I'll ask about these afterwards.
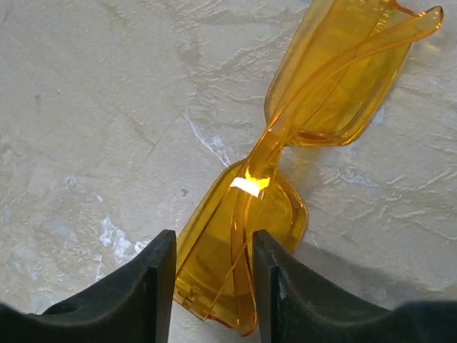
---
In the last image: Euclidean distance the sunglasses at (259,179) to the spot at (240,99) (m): 0.042
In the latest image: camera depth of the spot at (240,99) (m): 0.175
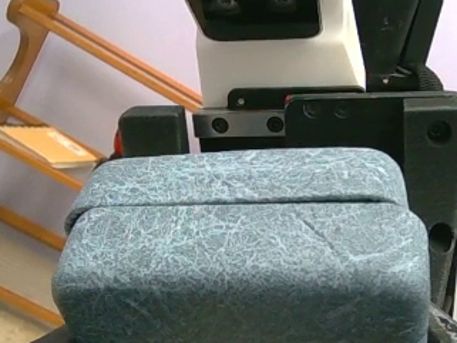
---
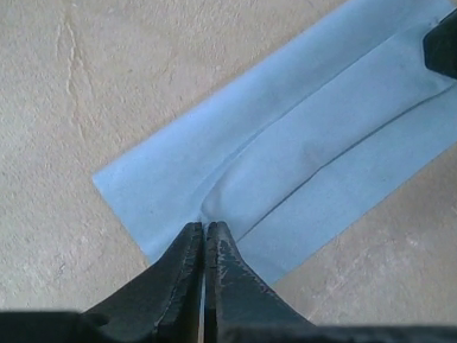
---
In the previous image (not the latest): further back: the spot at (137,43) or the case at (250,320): spot at (137,43)
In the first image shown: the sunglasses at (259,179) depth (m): 0.155
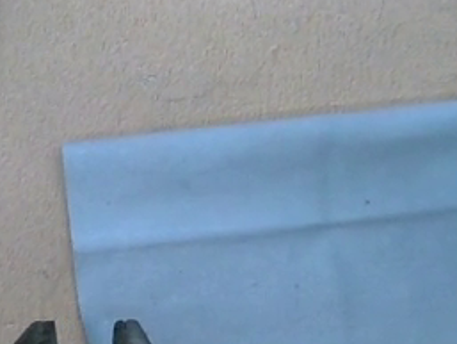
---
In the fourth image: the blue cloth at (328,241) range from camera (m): 0.183
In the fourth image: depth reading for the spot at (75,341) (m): 0.169
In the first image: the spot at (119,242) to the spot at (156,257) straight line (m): 0.075
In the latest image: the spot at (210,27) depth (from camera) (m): 0.180
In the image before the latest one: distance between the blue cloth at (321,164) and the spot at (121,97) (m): 0.072
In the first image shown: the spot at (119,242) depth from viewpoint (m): 0.177
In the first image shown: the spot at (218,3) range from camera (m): 0.189
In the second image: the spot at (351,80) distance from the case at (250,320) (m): 0.123
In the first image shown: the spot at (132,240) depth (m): 0.175
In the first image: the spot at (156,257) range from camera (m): 0.109
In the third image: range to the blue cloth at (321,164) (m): 0.160
